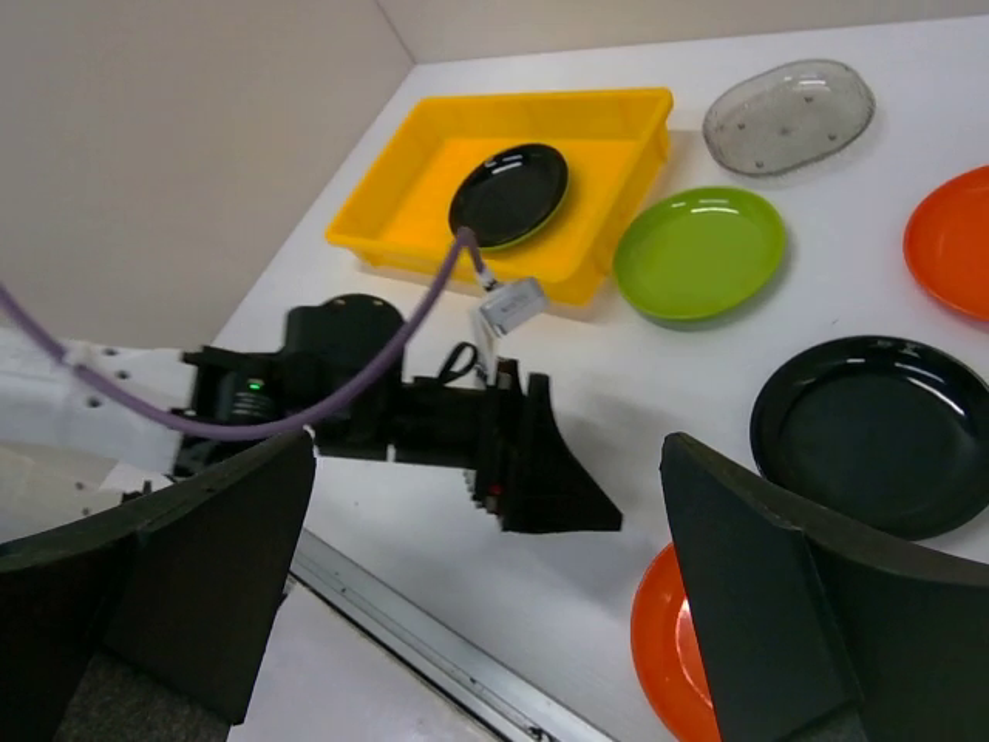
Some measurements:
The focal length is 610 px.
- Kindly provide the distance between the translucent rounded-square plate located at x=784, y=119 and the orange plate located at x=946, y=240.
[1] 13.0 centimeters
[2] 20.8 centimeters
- 2
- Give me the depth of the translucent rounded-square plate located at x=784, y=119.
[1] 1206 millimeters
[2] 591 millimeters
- 2
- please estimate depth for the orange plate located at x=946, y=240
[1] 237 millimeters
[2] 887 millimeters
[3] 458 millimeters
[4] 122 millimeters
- 3
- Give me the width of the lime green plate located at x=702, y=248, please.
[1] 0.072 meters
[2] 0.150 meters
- 2
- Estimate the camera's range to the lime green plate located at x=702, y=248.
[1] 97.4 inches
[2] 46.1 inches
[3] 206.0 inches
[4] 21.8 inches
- 4
